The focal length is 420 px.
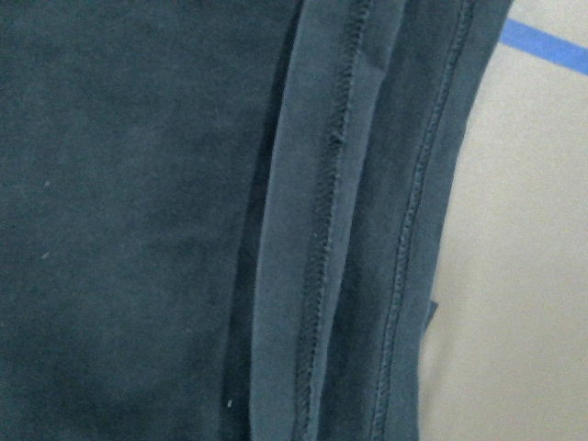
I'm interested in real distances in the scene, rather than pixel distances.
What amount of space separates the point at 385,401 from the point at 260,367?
49mm

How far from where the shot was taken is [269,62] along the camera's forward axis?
0.475 feet

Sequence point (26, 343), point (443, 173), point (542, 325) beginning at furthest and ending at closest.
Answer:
point (542, 325) → point (443, 173) → point (26, 343)

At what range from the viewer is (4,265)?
0.14 metres

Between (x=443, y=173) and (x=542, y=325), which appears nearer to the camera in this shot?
(x=443, y=173)

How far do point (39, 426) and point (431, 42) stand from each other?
0.18 meters

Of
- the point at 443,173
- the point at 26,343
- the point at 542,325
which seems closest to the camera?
the point at 26,343

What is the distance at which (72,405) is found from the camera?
0.455 feet

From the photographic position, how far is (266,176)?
0.482 feet

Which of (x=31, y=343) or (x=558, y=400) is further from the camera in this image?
(x=558, y=400)

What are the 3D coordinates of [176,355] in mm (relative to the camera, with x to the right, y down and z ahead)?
(-40, 47, 145)

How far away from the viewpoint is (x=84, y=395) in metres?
0.14

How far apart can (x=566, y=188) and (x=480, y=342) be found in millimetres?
72

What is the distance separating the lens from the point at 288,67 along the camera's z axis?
0.469 feet

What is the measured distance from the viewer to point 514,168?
16.9cm

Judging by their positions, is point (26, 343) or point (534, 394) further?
point (534, 394)

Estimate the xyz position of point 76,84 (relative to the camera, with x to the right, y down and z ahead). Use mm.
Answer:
(-70, -43, 136)

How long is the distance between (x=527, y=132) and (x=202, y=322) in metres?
0.14

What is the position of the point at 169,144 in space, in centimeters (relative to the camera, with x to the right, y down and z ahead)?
(-4.2, -2.5, 14.1)

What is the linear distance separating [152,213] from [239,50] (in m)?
0.06

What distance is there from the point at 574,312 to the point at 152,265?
0.562 ft

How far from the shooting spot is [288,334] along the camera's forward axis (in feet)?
0.47

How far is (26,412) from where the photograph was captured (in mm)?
136
